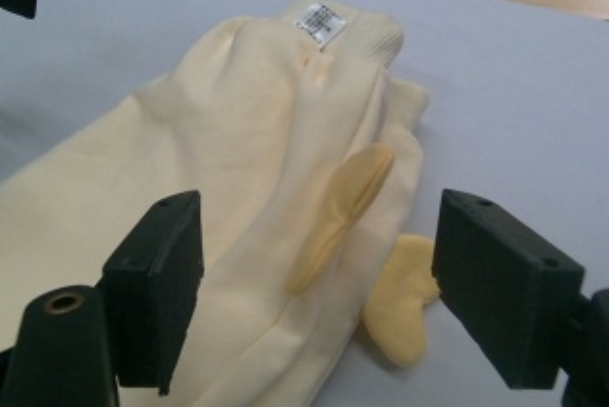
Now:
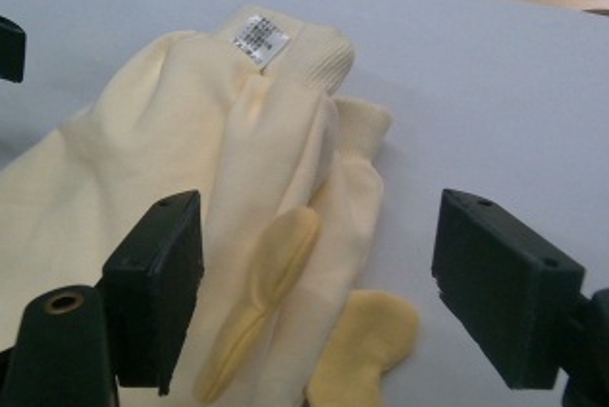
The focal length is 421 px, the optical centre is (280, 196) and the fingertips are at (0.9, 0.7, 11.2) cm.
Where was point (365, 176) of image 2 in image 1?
[408, 144]
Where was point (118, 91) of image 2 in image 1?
[194, 61]
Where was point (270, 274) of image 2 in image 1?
[351, 193]
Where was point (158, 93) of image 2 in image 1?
[232, 63]
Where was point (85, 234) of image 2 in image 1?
[164, 181]
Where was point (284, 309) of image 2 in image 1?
[347, 242]
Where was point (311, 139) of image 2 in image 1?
[373, 101]
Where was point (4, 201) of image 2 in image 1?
[88, 153]
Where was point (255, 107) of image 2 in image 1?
[321, 75]
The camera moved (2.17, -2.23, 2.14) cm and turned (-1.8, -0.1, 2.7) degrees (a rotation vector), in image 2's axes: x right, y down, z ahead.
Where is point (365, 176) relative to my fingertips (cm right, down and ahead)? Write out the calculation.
Match in image 1: (408, 144)
Lens distortion: small
With the camera's turn undone = (408, 144) rotated by (1.8, 0.1, -2.7) degrees = (406, 124)
Parallax in y = 124 - 176 = -52 px
Pixels from centre = 124 - 196 = -72 px
Depth = (focal length × move down - pixels from centre × move ahead) / parallax = (421 × (-2.23) - (-72) × 2.14) / (-52) = (-938.83 - (-154.08)) / (-52) = -784.75 / (-52) = 15.1 cm
Right of the camera = (x - centre x) × depth / focal length = (365 - 280) × 15.1 / 421 = 3.0 cm
Down from the camera = (y - centre y) × depth / focal length = (176 - 196) × 15.1 / 421 = -0.7 cm
From the fingertips = (right, down, depth) - fingertips = (3.0, -0.7, 15.1) - (0.9, 0.7, 11.2) = (2.1, -1.4, 3.9) cm
Between the fingers? no
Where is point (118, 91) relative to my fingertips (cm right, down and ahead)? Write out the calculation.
Match in image 1: (194, 61)
Lens distortion: small
With the camera's turn undone = (194, 61) rotated by (1.8, 0.1, -2.7) degrees = (187, 51)
Parallax in x = 187 - 118 = 69 px
Pixels from centre = 187 - 280 = -93 px
Depth = (focal length × move right - pixels from centre × move ahead) / parallax = (421 × 2.17 - (-93) × 2.14) / 69 = (913.57 - (-199.02)) / 69 = 1112.59 / 69 = 16.1 cm
Right of the camera = (x - centre x) × depth / focal length = (118 - 280) × 16.1 / 421 = -6.2 cm
Down from the camera = (y - centre y) × depth / focal length = (91 - 196) × 16.1 / 421 = -4.0 cm
From the fingertips = (right, down, depth) - fingertips = (-6.2, -4.0, 16.1) - (0.9, 0.7, 11.2) = (-7.1, -4.7, 4.9) cm
Between the fingers? no
